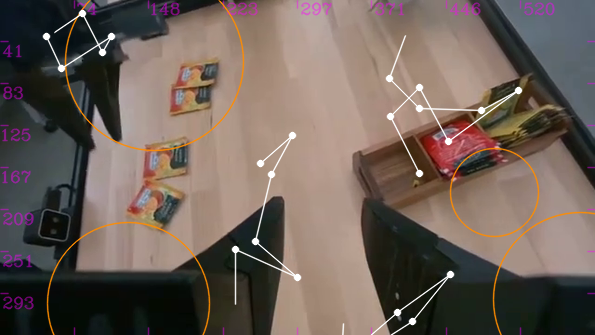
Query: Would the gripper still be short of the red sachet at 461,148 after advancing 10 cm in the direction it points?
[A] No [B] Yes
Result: [B] Yes
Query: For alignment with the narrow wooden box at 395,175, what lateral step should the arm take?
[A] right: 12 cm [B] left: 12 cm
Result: [A] right: 12 cm
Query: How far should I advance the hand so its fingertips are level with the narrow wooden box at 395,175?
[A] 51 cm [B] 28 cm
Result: [B] 28 cm
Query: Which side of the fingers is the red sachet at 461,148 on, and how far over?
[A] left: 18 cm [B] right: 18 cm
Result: [B] right: 18 cm
